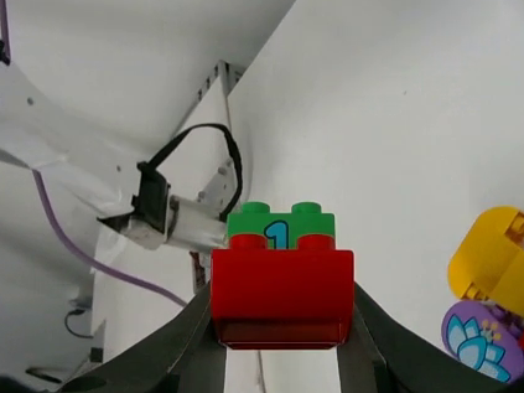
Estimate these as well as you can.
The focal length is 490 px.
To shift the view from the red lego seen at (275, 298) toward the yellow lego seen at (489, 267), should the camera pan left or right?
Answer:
Right.
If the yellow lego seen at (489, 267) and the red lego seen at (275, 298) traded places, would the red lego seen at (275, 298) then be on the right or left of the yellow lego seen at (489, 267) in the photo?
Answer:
Right.
